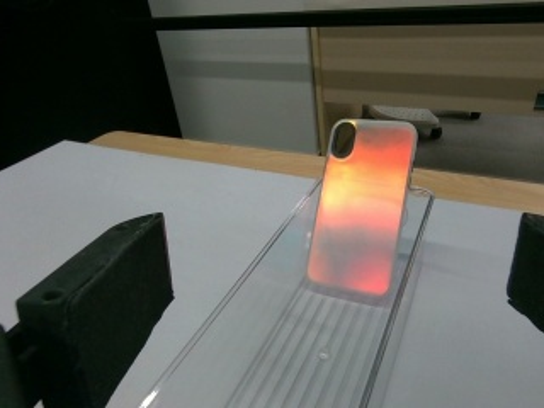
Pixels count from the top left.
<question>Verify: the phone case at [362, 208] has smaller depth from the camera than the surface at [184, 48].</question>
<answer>Yes.</answer>
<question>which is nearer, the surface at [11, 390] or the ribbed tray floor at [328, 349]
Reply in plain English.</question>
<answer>The surface at [11, 390], I think.</answer>
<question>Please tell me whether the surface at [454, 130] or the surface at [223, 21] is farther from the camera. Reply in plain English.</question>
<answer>Farther: the surface at [454, 130]</answer>
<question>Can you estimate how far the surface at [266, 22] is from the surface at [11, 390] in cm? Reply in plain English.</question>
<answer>Somewhere around 122.6 centimeters.</answer>
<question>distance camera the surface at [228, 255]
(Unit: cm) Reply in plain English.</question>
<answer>37.1 centimeters from the camera.</answer>
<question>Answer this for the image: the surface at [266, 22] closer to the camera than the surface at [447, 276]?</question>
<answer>No.</answer>
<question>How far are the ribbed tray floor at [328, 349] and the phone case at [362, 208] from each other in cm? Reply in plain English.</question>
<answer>Roughly 11.3 centimeters in a straight line.</answer>
